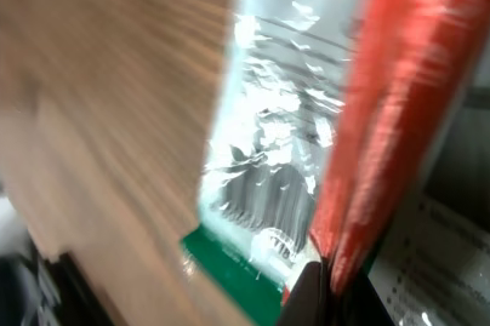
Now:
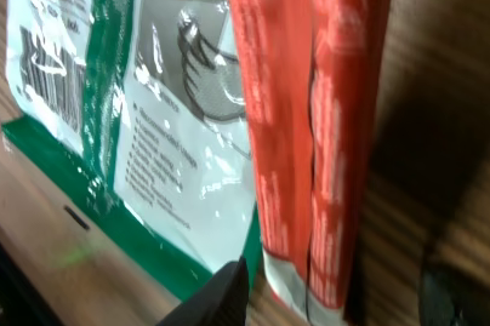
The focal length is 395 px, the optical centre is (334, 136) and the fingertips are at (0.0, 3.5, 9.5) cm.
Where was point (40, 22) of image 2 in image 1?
[261, 131]
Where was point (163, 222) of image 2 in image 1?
out of view
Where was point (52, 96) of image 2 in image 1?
[259, 214]
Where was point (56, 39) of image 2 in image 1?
[282, 151]
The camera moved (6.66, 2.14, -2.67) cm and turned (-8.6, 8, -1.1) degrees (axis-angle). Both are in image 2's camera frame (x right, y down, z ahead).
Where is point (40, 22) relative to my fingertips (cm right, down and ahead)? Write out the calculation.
In image 1: (261, 131)
Lens distortion: small
Without the rotation = (261, 131) rotated by (8.6, -8, 1.1) degrees = (201, 68)
Disparity in x = 201 − 40 = 161 px
Pixels from centre = 201 − 334 = -133 px
Depth = (focal length × move right − pixels from centre × move ahead) / disparity = (395 × 6.66 − (-133) × (-2.67)) / 161 = (2630.7 − 355.11) / 161 = 2275.59 / 161 = 14.1 cm
Right of the camera = (x − centre x) × depth / focal length = (40 − 334) × 14.1 / 395 = -10.5 cm
Down from the camera = (y − centre y) × depth / focal length = (22 − 136) × 14.1 / 395 = -4.1 cm
Offset = (right, down, depth) − fingertips = (-10.5, -4.1, 14.1) − (0.0, 3.5, 9.5) = (-10.5, -7.6, 4.6) cm
Would the fingertips close on that exact spot? no
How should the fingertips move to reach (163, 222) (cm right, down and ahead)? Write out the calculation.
In image 1: out of view, so can't triangulate
Estimated depth ≈ 13.3 cm
Right of the camera = (x − centre x) × depth / focal length = (163 − 334) × 13.3 / 395 = -5.8 cm
Down from the camera = (y − centre y) × depth / focal length = (222 − 136) × 13.3 / 395 = 2.9 cm
Offset = (right, down, depth) − fingertips = (-5.8, 2.9, 13.3) − (0.0, 3.5, 9.5) = (-5.8, -0.6, 3.8) cm
Would the fingertips close on that exact spot? no
